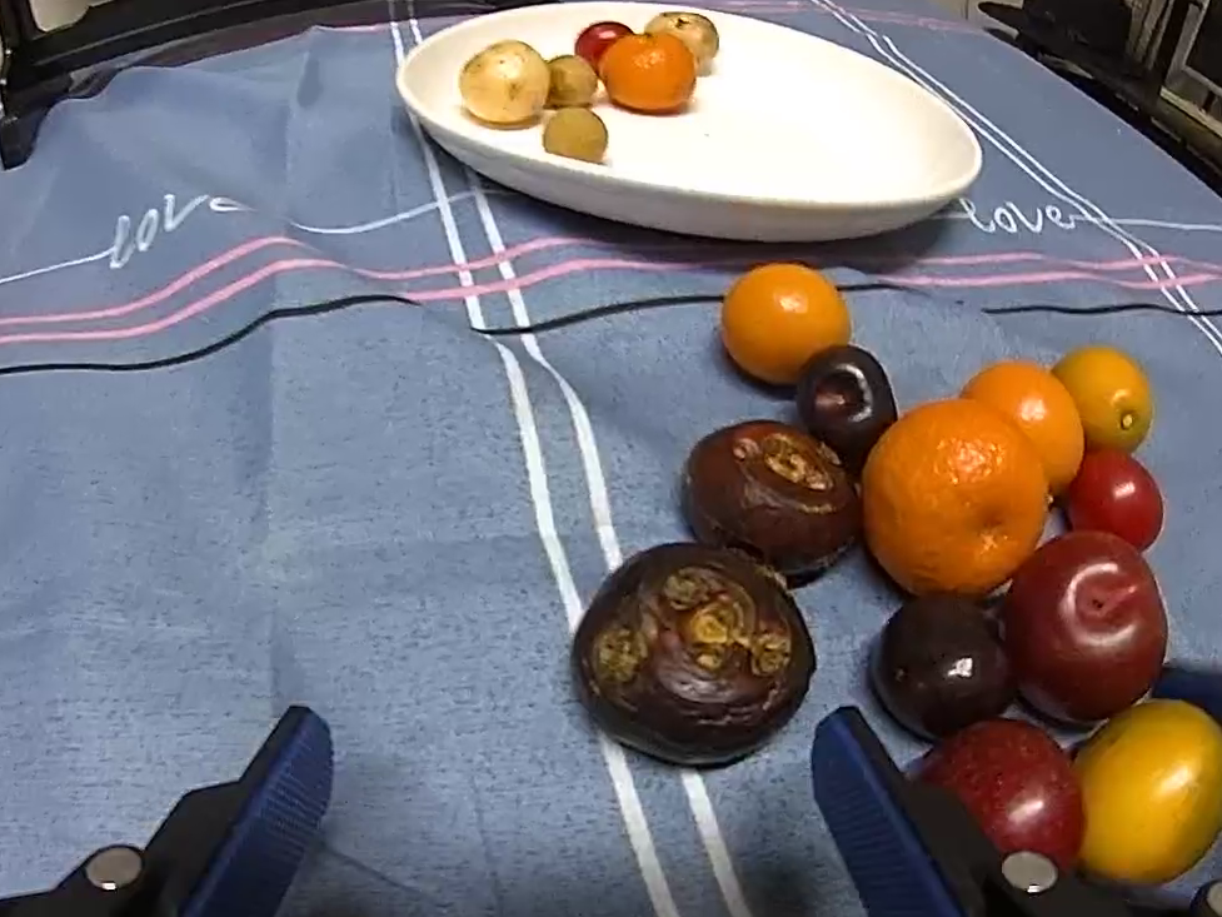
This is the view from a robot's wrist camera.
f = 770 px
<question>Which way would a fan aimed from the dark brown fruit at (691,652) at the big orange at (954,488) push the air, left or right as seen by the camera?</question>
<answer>Right</answer>
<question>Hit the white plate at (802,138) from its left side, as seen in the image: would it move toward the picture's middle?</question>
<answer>No</answer>
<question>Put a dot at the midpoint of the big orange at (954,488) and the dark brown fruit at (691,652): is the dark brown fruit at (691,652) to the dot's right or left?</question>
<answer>Left</answer>
